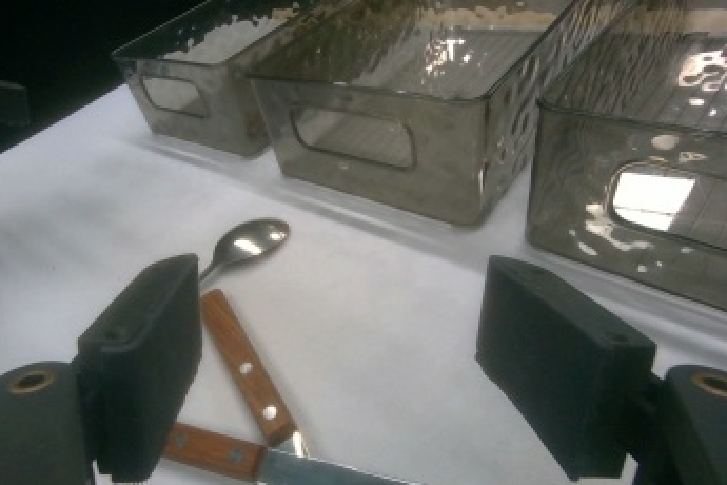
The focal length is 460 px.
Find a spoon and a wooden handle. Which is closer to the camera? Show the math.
Spoon: at (258, 237), depth ≈ 28.7 cm
Wooden handle: at (247, 372), depth ≈ 20.3 cm
Depths: 20.3 < 28.7
Closer to the camera: wooden handle
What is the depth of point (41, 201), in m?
0.398
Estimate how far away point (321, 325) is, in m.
0.227
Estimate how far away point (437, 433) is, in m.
0.176
